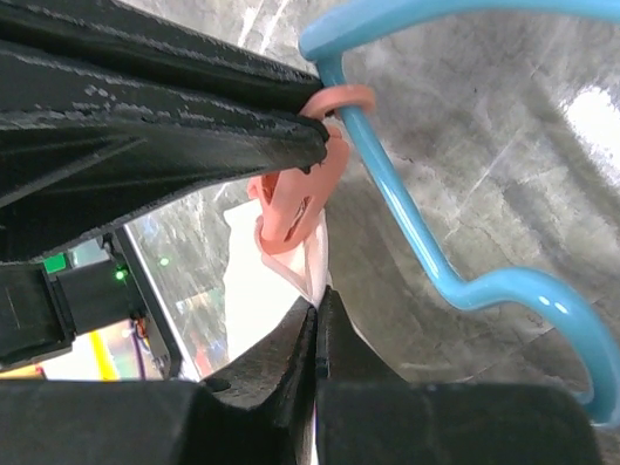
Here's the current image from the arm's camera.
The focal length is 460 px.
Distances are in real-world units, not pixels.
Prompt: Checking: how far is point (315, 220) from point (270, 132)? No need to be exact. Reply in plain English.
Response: Looks like 5 centimeters.

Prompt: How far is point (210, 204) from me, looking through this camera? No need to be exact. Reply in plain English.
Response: Somewhere near 26 centimeters.

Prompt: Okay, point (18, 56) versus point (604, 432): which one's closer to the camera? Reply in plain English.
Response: Point (18, 56), by the look of it.

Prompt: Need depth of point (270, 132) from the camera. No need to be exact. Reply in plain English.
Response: 9 centimeters.

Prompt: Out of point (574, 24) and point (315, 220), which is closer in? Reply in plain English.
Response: Point (574, 24) is nearer the lens.

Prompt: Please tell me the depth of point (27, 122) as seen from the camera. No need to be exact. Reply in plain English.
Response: Around 7 centimeters.

